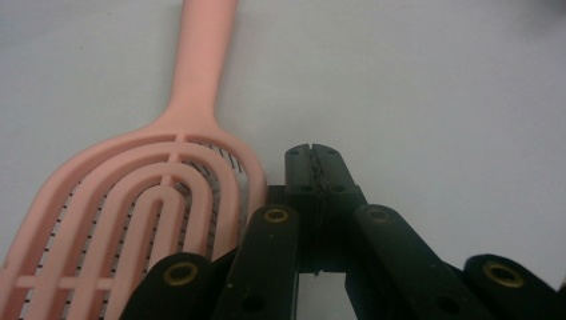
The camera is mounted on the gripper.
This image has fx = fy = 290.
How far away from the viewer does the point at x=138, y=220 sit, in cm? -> Approximately 9.3 cm.
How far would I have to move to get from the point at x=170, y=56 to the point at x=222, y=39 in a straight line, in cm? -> Approximately 3.4 cm.
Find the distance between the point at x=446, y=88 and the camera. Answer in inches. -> Approximately 6.9 in.
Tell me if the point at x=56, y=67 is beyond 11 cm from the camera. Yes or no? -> Yes.
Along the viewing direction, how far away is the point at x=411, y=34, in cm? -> Approximately 19.3 cm.
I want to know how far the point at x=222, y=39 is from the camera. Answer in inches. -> Approximately 5.9 in.
